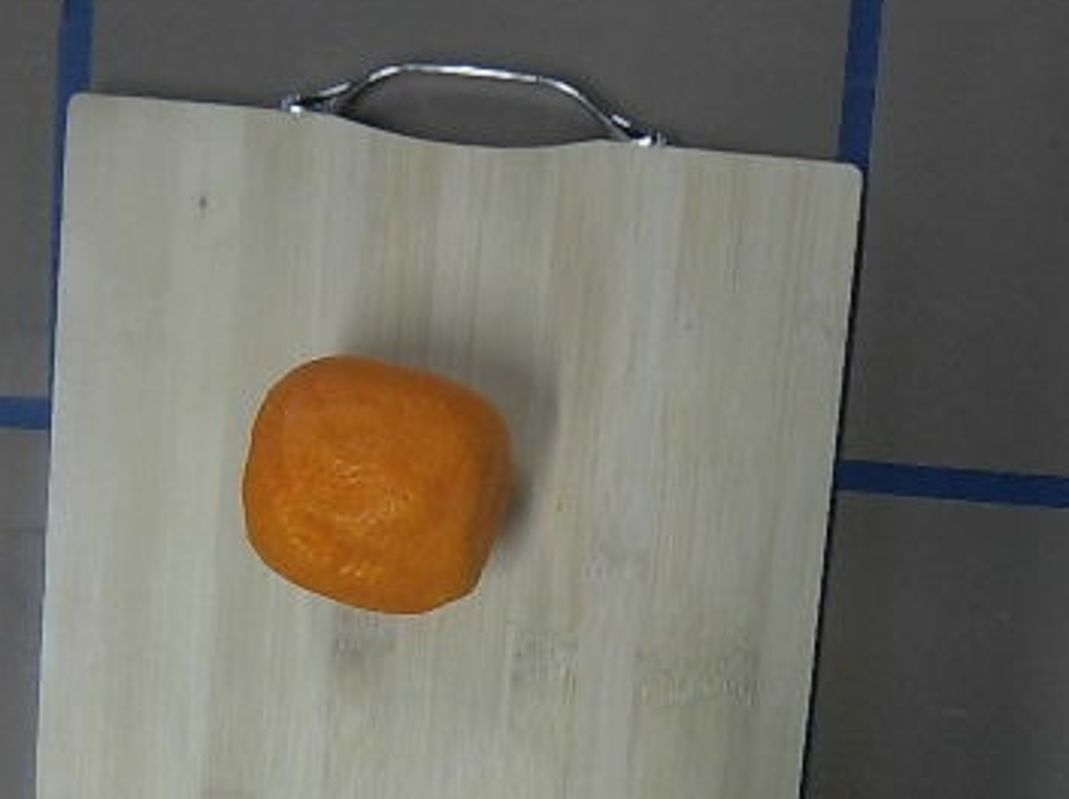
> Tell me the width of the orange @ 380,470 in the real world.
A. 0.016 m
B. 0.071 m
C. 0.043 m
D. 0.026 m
B
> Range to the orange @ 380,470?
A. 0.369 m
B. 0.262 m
A
